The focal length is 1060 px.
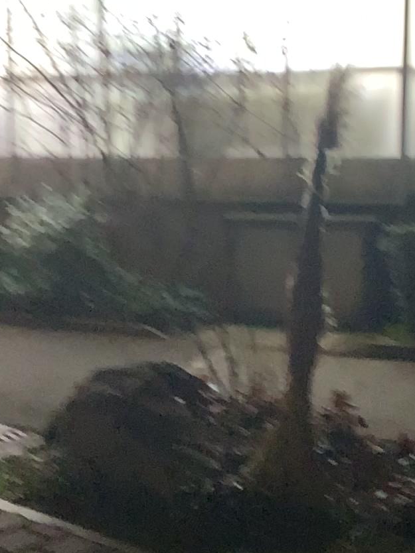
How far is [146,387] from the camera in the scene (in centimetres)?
453

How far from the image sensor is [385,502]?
4.17 m

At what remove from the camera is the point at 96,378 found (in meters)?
4.66

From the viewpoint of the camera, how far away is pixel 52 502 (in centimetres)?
428

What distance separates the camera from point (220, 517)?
4148mm
